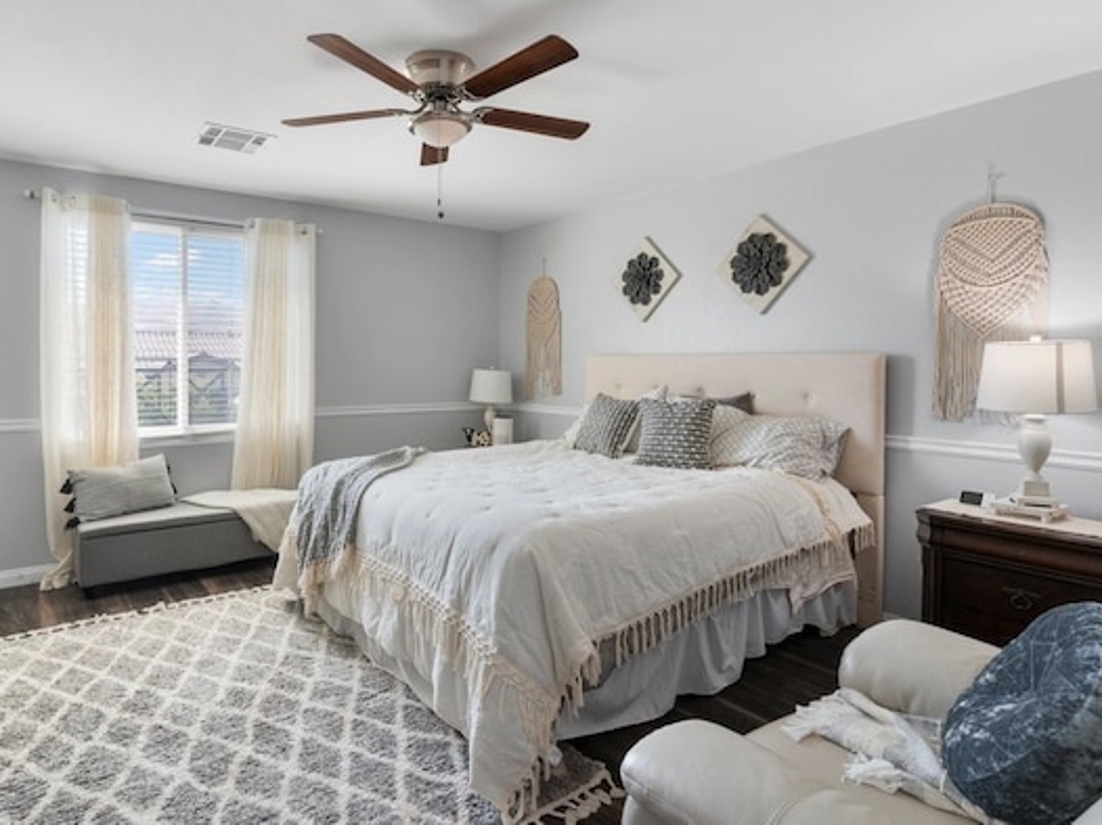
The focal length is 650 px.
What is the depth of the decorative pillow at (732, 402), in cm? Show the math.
Edge pixels: (712, 400), (754, 400)
Real span ≈ 23.9 cm
Span in the image = 754 − 712 = 42 px
Distance from the camera = focal length × real span ÷ span in the image = 650 × 23.9 ÷ 42 = 369.9 cm
